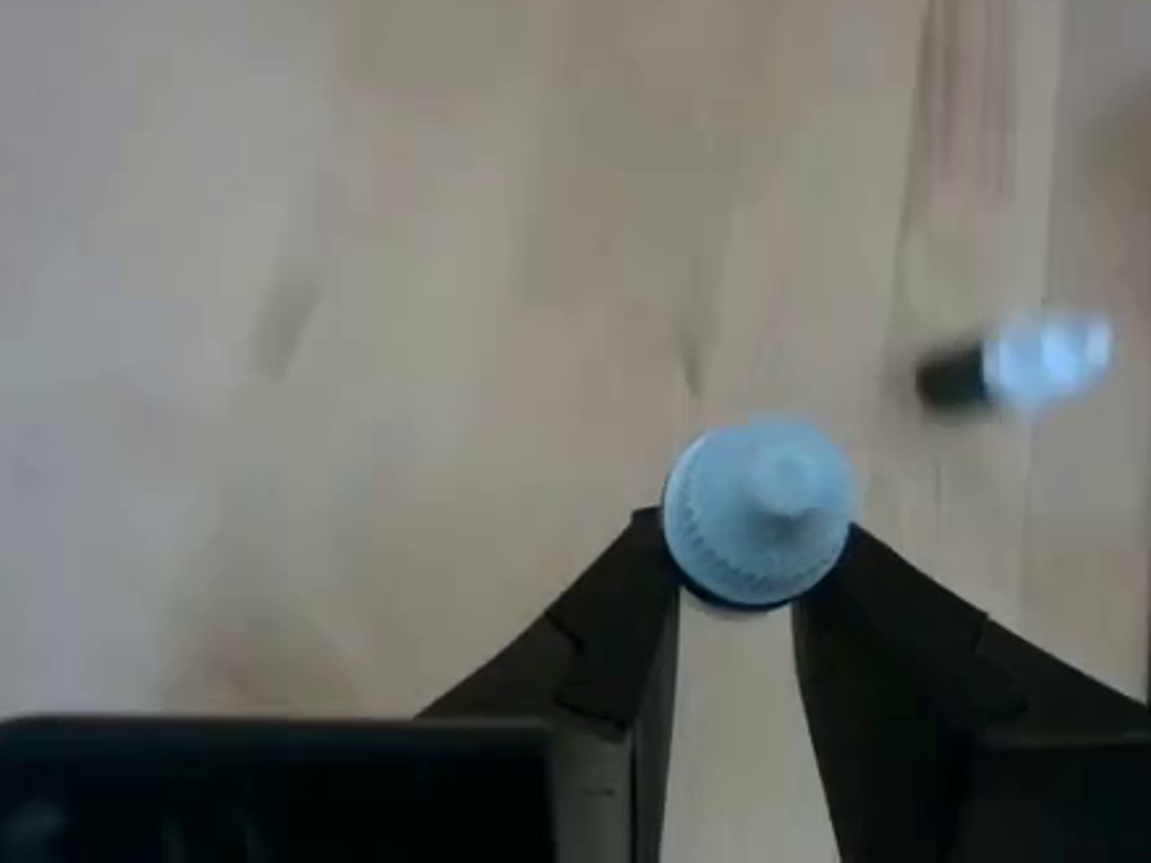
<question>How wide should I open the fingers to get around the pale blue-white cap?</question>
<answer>0.7 inches</answer>
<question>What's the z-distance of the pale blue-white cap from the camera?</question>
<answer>3.0 inches</answer>
